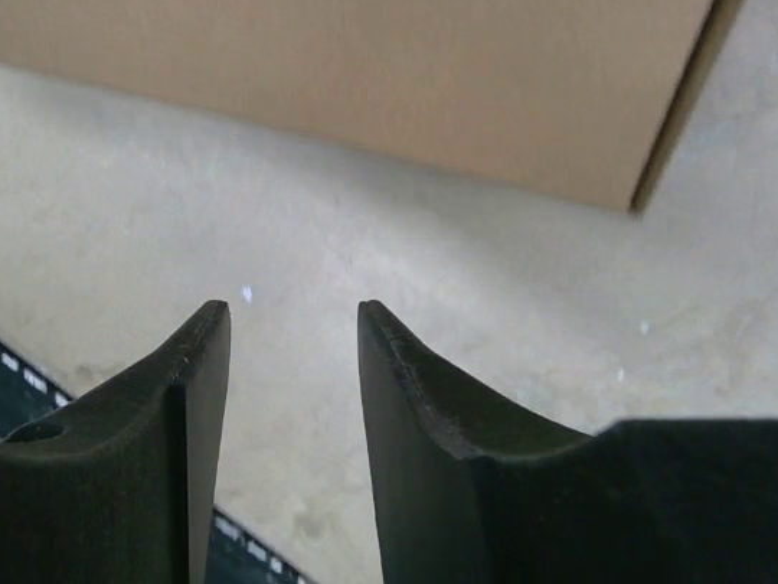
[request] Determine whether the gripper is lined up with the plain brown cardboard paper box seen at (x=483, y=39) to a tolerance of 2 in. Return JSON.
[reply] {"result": false}
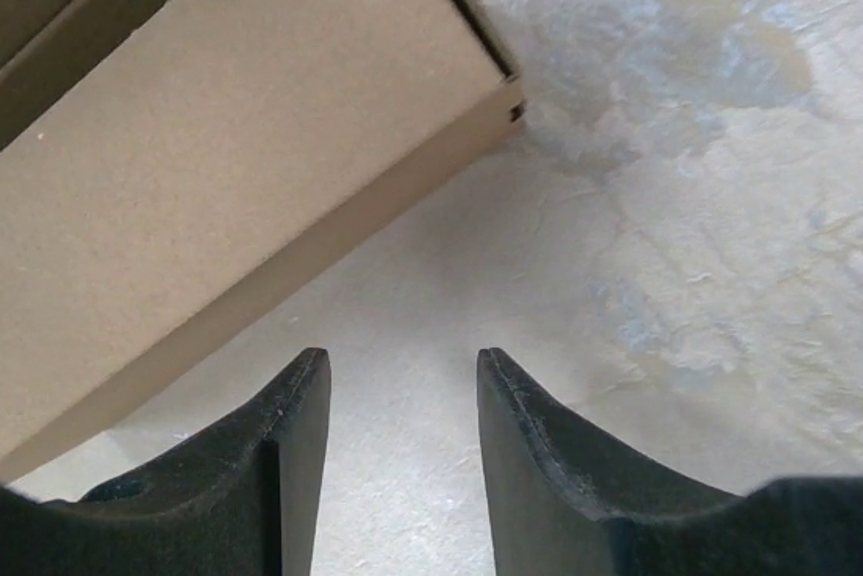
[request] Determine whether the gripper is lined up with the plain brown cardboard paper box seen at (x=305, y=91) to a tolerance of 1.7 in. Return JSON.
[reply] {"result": false}
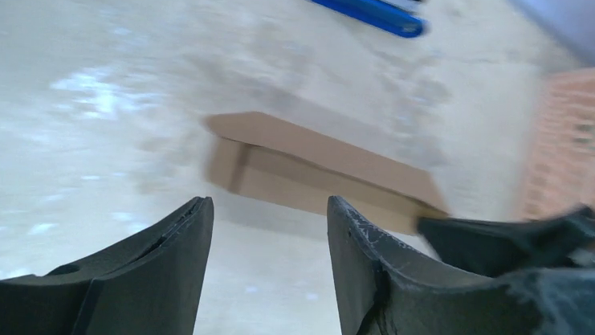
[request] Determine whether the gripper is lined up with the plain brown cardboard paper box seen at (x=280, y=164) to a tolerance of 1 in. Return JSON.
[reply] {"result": false}
